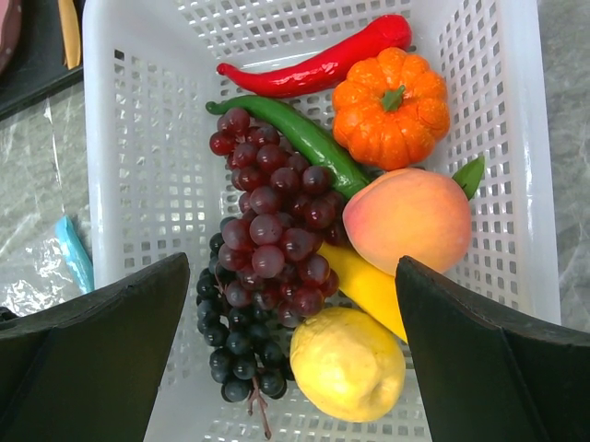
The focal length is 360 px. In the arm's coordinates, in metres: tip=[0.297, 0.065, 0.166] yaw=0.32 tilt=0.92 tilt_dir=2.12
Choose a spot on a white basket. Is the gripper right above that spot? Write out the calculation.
White basket: pixel (162, 192)
Spot straight below the gripper: (342, 246)
Gap right in the image ~ -0.135 m
Gap up in the image ~ 0.041 m
Image right, in the arm's axes = (cos(yaw), sin(yaw)) = (cos(0.32), sin(0.32)) = (0.949, 0.315)
Image up, in the arm's axes = (-sin(yaw), cos(yaw)) = (-0.315, 0.949)
Move = gap right * image right + gap up * image up = -0.135 * (0.949, 0.315) + 0.041 * (-0.315, 0.949) = (-0.141, -0.004) m
New position = tip + move = (0.297, 0.065) + (-0.141, -0.004) = (0.156, 0.061) m
Length of the move = sqrt((-0.141)**2 + (-0.004)**2) = 0.141 m
Lined up (within 0.02 m)? 0.141 >= 0.02, so no
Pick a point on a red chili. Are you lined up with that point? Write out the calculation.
Red chili: pixel (320, 73)
Spot straight below the gripper: (342, 246)
Gap right in the image ~ -0.017 m
Gap up in the image ~ 0.129 m
Image right, in the arm's axes = (cos(yaw), sin(yaw)) = (cos(0.32), sin(0.32)) = (0.949, 0.315)
Image up, in the arm's axes = (-sin(yaw), cos(yaw)) = (-0.315, 0.949)
Move = gap right * image right + gap up * image up = -0.017 * (0.949, 0.315) + 0.129 * (-0.315, 0.949) = (-0.057, 0.117) m
New position = tip + move = (0.297, 0.065) + (-0.057, 0.117) = (0.240, 0.182) m
Length of the move = sqrt((-0.057)**2 + 0.117**2) = 0.130 m
Lined up (within 0.02 m)? 0.130 >= 0.02, so no
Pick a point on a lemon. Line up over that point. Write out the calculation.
Lemon: pixel (347, 358)
Spot straight below the gripper: (342, 246)
Gap right in the image ~ 0.008 m
Gap up in the image ~ -0.067 m
Image right, in the arm's axes = (cos(yaw), sin(yaw)) = (cos(0.32), sin(0.32)) = (0.949, 0.315)
Image up, in the arm's axes = (-sin(yaw), cos(yaw)) = (-0.315, 0.949)
Move = gap right * image right + gap up * image up = 0.008 * (0.949, 0.315) + (-0.067) * (-0.315, 0.949) = (0.029, -0.061) m
New position = tip + move = (0.297, 0.065) + (0.029, -0.061) = (0.326, 0.004) m
Length of the move = sqrt(0.029**2 + (-0.061)**2) = 0.068 m
Lined up before moving (within 0.02 m)? 0.068 >= 0.02, so no
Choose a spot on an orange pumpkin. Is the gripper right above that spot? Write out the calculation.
Orange pumpkin: pixel (392, 119)
Spot straight below the gripper: (342, 246)
Gap right in the image ~ 0.036 m
Gap up in the image ~ 0.083 m
Image right, in the arm's axes = (cos(yaw), sin(yaw)) = (cos(0.32), sin(0.32)) = (0.949, 0.315)
Image up, in the arm's axes = (-sin(yaw), cos(yaw)) = (-0.315, 0.949)
Move = gap right * image right + gap up * image up = 0.036 * (0.949, 0.315) + 0.083 * (-0.315, 0.949) = (0.008, 0.090) m
New position = tip + move = (0.297, 0.065) + (0.008, 0.090) = (0.305, 0.155) m
Length of the move = sqrt(0.008**2 + 0.090**2) = 0.090 m
Lined up (within 0.02 m)? 0.090 >= 0.02, so no
